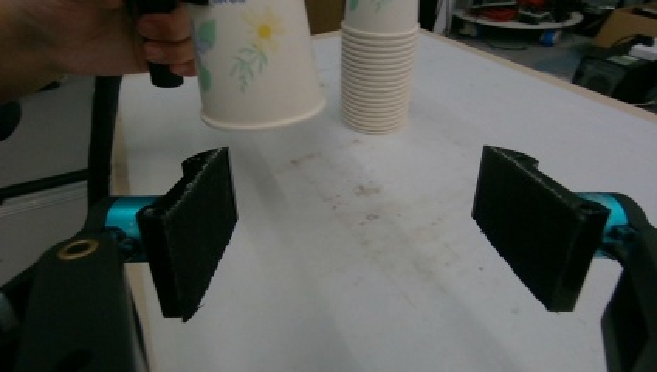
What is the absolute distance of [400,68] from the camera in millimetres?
312

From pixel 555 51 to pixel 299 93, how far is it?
292.3 cm

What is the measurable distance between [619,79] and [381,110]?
4.575ft

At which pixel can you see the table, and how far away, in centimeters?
(403, 256), 22.8 centimeters

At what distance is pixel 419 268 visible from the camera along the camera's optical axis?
0.722ft

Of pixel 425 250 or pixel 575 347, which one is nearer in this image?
pixel 575 347

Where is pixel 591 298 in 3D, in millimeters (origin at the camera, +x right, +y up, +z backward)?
(158, -67, -200)

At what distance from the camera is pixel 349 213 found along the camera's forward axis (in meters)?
0.261

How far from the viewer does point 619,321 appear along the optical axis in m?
0.068

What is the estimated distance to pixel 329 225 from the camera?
25.2 centimetres

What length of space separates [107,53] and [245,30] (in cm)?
14.9

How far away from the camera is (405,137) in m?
0.342

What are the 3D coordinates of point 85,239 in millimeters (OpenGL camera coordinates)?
(-50, -11, -69)

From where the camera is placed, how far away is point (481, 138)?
1.104ft

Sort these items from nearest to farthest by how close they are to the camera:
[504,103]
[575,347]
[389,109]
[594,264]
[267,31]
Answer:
[267,31]
[575,347]
[594,264]
[389,109]
[504,103]

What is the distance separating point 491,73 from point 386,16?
0.842 ft

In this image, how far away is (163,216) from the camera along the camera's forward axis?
7.1cm

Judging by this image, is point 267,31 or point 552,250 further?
point 267,31
